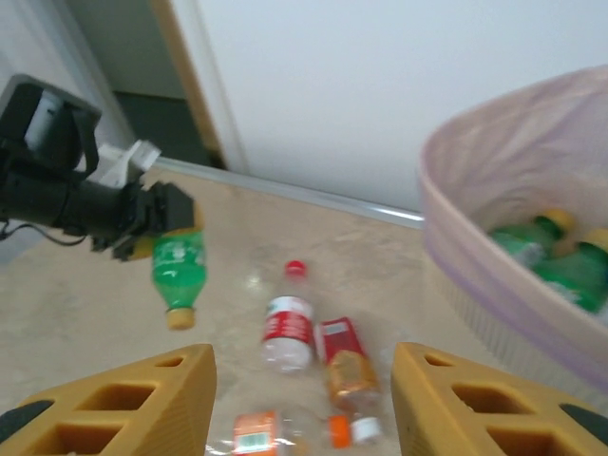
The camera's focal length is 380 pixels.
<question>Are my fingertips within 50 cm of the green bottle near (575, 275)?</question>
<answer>yep</answer>
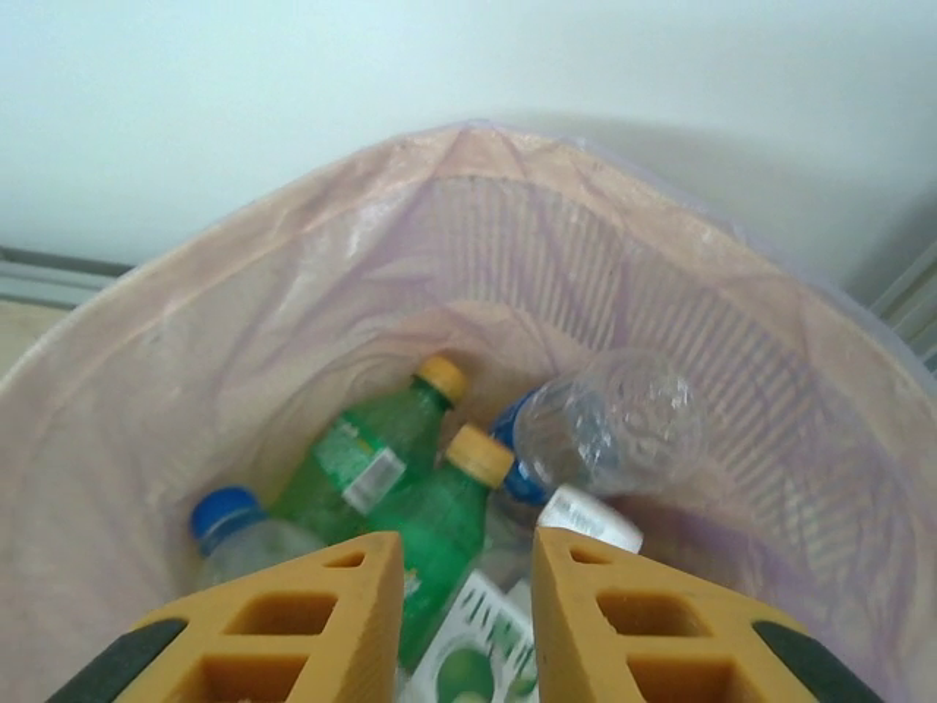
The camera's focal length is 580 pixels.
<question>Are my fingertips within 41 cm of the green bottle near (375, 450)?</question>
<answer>yep</answer>
